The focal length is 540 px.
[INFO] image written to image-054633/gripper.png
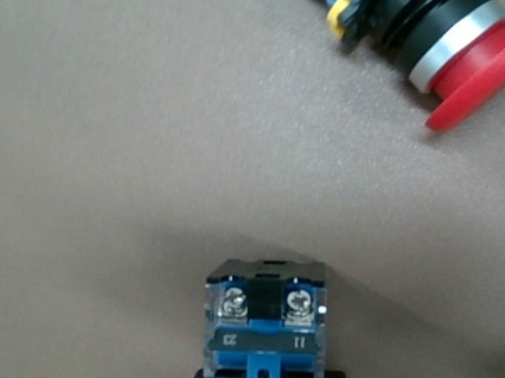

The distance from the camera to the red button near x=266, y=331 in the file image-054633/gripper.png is 5.0 inches.
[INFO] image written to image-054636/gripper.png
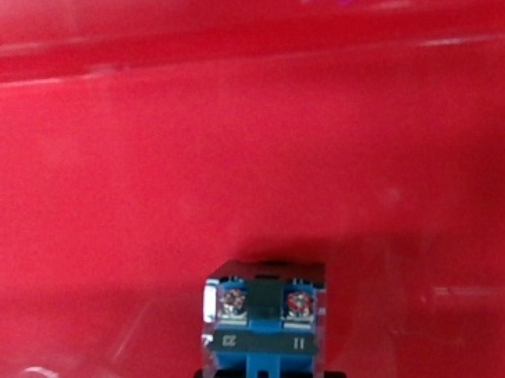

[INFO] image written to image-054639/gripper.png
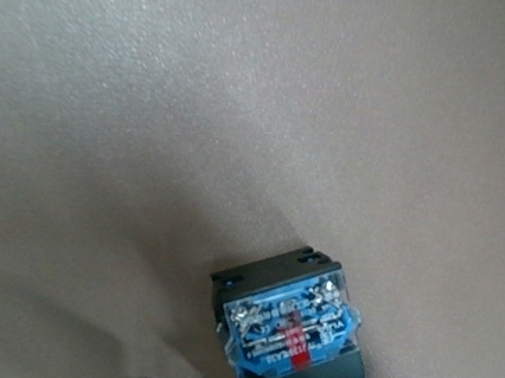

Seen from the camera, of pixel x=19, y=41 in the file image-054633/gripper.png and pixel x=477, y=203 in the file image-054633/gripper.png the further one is pixel x=19, y=41 in the file image-054633/gripper.png.
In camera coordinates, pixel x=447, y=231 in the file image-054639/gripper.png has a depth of 6.7 inches.
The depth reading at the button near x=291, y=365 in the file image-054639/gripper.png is 5.4 inches.
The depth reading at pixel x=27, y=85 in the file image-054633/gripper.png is 6.8 inches.
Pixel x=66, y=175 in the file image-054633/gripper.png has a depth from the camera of 6.7 inches.
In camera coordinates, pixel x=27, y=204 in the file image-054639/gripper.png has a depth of 5.8 inches.
